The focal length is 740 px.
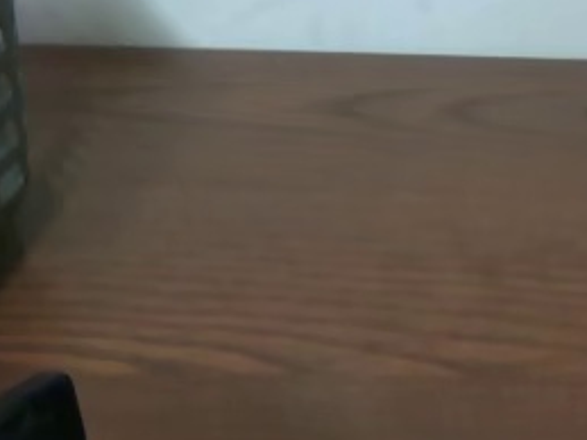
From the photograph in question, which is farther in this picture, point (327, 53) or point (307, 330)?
point (327, 53)

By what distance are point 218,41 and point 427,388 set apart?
398mm

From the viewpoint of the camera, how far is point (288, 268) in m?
0.390

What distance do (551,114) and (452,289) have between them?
0.689ft

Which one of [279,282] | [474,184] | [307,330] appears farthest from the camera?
[474,184]

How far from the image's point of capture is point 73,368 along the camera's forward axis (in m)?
0.344

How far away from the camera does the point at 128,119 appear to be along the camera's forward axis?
0.530m

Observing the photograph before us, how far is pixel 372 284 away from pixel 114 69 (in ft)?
1.071

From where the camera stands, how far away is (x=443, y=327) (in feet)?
1.132

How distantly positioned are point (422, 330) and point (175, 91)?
302 millimetres

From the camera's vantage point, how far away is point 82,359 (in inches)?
13.73

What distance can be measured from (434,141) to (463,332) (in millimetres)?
180

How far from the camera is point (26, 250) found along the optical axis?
0.416 metres

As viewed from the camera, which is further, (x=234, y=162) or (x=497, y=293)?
(x=234, y=162)

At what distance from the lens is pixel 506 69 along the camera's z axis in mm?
574

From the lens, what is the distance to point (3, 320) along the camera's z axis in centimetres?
37.2

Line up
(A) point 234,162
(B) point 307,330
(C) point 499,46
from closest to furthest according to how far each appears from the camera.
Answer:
(B) point 307,330, (A) point 234,162, (C) point 499,46

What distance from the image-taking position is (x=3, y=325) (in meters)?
0.369

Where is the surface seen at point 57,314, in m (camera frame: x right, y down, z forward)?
(-0.107, 0.043, 0.374)

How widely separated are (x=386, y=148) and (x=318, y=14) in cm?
17.5

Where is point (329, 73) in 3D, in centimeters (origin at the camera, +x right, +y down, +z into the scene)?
(3.0, -11.6, 58.2)

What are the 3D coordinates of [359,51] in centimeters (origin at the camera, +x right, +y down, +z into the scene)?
(5.6, -14.2, 61.4)

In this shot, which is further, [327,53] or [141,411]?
[327,53]
